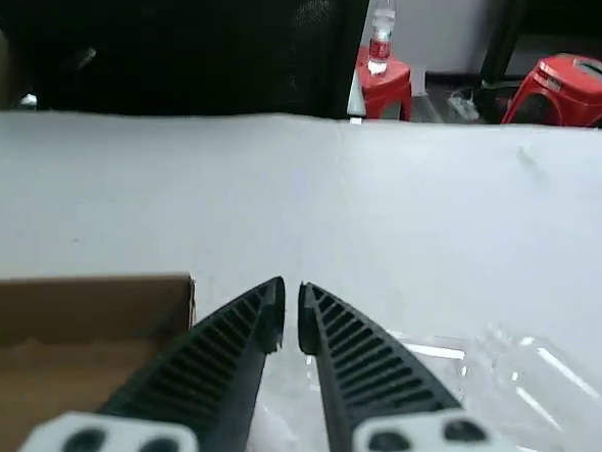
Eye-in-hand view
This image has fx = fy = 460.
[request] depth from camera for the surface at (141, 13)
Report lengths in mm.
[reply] It's about 496 millimeters away.
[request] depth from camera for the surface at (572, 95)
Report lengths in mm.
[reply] It's about 1263 millimeters away.
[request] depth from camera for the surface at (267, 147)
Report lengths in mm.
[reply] It's about 452 millimeters away.
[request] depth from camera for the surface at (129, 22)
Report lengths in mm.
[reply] It's about 501 millimeters away.
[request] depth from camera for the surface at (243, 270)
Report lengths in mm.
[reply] It's about 331 millimeters away.
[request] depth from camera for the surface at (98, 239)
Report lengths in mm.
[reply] It's about 343 millimeters away.
